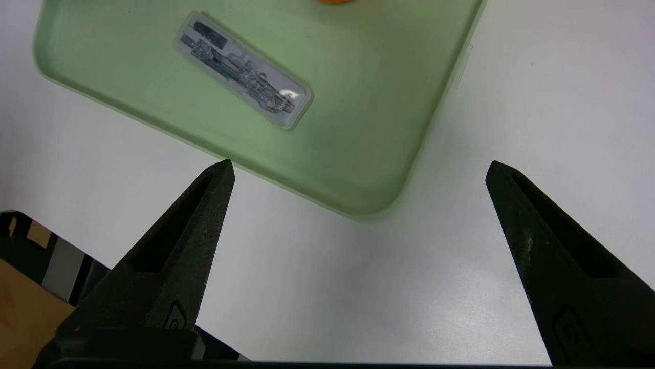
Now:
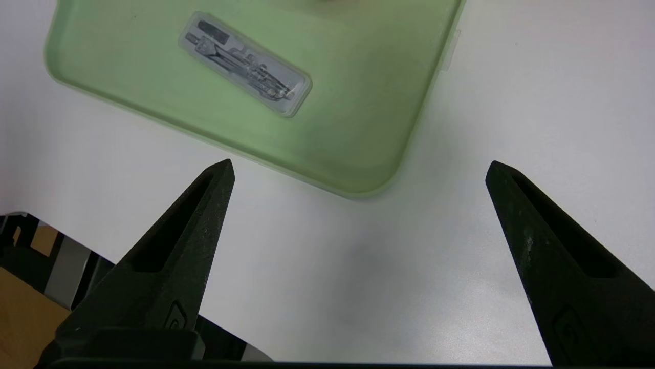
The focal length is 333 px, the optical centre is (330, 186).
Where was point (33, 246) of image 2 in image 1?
[29, 237]
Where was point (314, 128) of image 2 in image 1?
[315, 142]
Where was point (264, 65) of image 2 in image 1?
[263, 74]
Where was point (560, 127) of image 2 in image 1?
[574, 156]
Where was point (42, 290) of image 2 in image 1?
[39, 281]
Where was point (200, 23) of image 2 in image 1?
[196, 25]
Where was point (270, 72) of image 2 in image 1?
[269, 81]
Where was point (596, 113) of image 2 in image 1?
[613, 142]
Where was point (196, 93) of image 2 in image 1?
[193, 98]
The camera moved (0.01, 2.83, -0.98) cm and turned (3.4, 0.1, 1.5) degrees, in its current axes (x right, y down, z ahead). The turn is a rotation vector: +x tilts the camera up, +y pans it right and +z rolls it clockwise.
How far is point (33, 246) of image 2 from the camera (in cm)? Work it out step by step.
Match in image 1: (29, 237)
Lens distortion: small
With the camera's turn undone = (29, 237) rotated by (-3.4, -0.1, -1.5) degrees = (26, 266)
Parallax in y = 266 - 246 = 20 px
Pixels from centre = 266 - 186 = 80 px
Depth = (focal length × move down - pixels from centre × move ahead) / parallax = (333 × 2.83 - 80 × (-0.98)) / 20 = (942.39 - (-78.4)) / 20 = 1020.79 / 20 = 51.0 cm
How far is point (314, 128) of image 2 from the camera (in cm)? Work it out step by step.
Match in image 1: (315, 142)
Lens distortion: small
With the camera's turn undone = (315, 142) rotated by (-3.4, -0.1, -1.5) degrees = (314, 162)
Parallax in y = 162 - 128 = 34 px
Pixels from centre = 162 - 186 = -24 px
Depth = (focal length × move down - pixels from centre × move ahead) / parallax = (333 × 2.83 - (-24) × (-0.98)) / 34 = (942.39 - 23.52) / 34 = 918.87 / 34 = 27.0 cm
